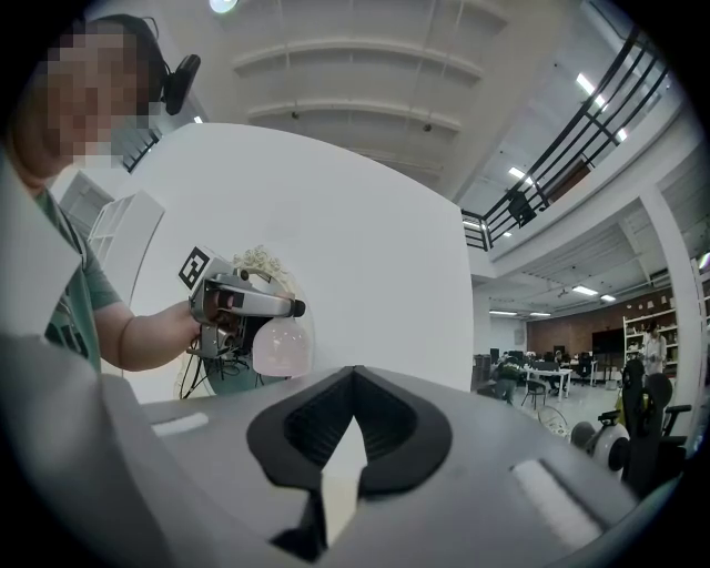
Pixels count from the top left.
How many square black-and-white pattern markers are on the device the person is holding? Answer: One
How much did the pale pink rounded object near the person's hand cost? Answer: I can't tell what the pale pink rounded object cost from the photo.
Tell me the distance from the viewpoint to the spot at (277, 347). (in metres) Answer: About 0.20m.
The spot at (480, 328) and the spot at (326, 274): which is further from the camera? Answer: The spot at (480, 328).
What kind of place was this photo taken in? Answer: It was taken in a large indoor workspace with a high white ceiling and a railed upper level.
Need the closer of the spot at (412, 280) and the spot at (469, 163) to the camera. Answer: The spot at (412, 280).
